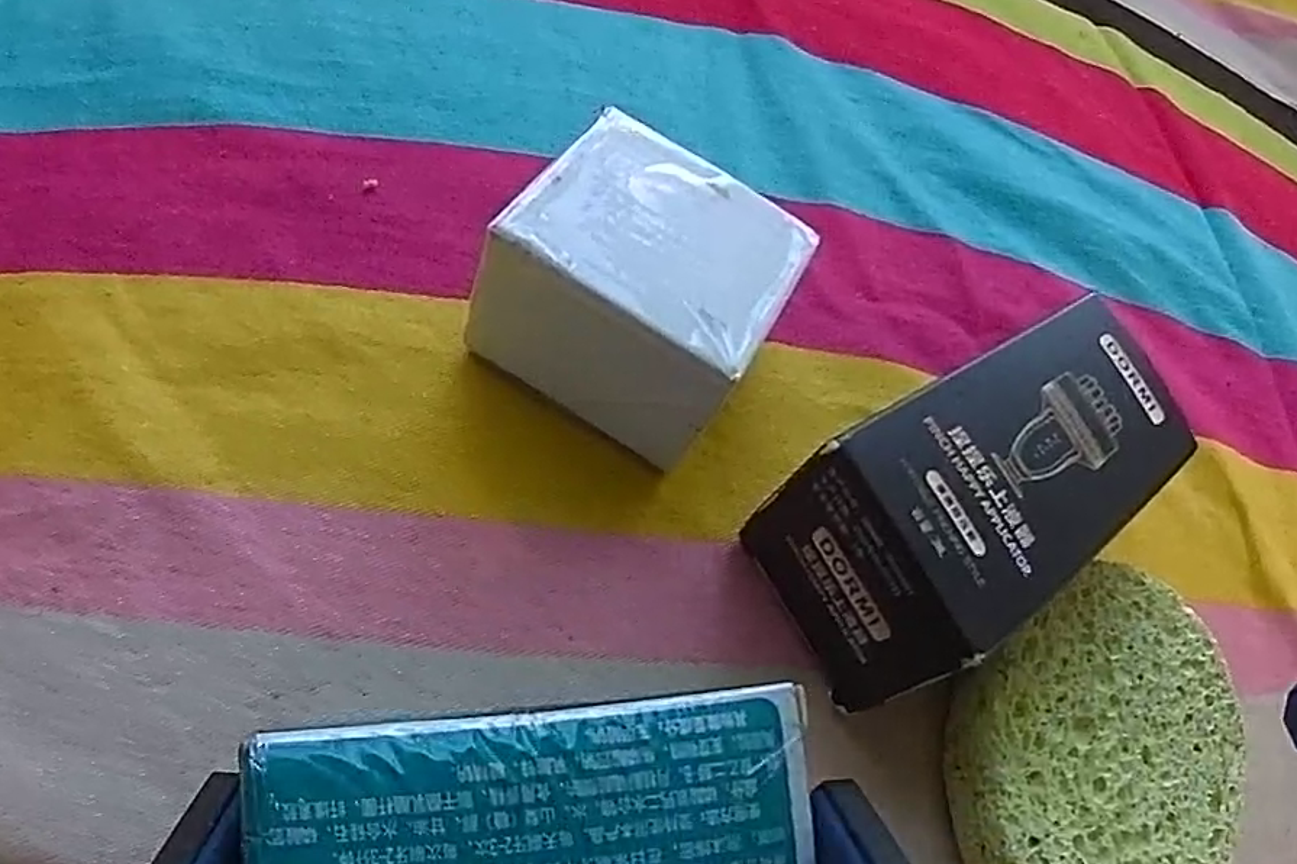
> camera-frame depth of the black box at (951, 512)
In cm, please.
Along the camera's viewing axis, the black box at (951, 512) is 12.0 centimetres out.
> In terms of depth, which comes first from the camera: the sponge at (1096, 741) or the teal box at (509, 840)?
Of the sponge at (1096, 741) and the teal box at (509, 840), the shallower in depth is the teal box.
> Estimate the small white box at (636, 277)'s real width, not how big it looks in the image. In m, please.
In reality, the small white box at (636, 277) is 0.045 metres wide.
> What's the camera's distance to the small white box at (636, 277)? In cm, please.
From where the picture was taken, the small white box at (636, 277) is about 13.2 centimetres away.
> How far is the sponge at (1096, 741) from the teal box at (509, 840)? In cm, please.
The Euclidean distance from the sponge at (1096, 741) to the teal box at (509, 840) measures 11.4 centimetres.
